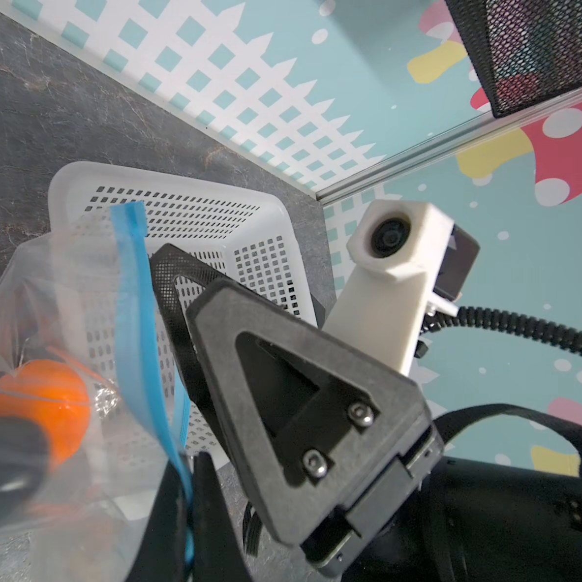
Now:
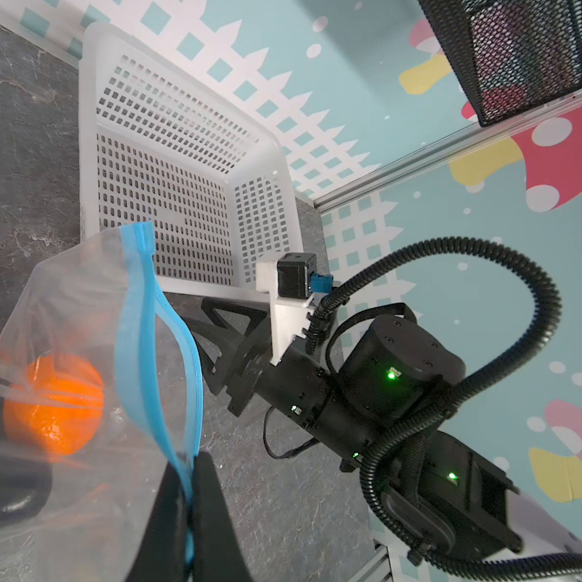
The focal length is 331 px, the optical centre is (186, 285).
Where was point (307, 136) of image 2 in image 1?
[311, 126]
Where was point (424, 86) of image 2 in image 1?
[433, 74]
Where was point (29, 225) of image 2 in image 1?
[22, 220]
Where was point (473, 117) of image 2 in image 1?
[483, 107]
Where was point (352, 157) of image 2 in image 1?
[357, 148]
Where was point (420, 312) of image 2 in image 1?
hidden
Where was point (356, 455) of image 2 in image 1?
moved
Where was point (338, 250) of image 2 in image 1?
[340, 243]
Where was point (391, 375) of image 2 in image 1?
moved
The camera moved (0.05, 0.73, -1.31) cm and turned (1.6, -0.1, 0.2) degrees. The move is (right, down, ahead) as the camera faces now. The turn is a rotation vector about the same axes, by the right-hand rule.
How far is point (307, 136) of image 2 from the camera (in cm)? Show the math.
Match in image 1: (311, 126)
Lens distortion: small, but non-square pixels can throw off triangulation
Depth ≈ 65.4 cm
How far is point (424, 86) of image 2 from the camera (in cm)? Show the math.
Match in image 1: (433, 74)
Lens distortion: small, but non-square pixels can throw off triangulation
Depth ≈ 56.0 cm
